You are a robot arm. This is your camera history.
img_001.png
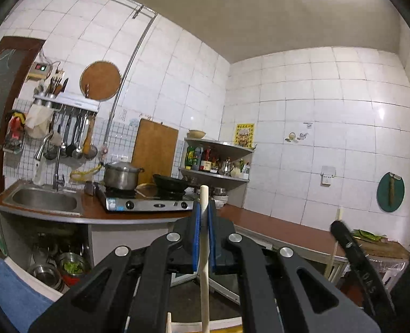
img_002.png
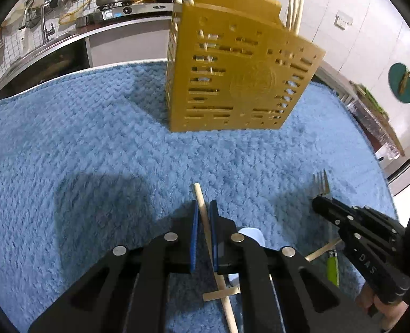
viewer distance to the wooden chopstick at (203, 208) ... 0.13 metres
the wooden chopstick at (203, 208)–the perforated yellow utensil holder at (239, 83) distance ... 0.11 metres
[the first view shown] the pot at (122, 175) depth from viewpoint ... 0.94 metres
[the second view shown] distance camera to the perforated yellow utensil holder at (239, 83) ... 0.14 metres
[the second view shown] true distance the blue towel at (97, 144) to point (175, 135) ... 0.09 metres
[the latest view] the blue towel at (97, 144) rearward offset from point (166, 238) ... 0.07 metres
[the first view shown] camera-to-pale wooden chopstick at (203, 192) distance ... 0.12 metres
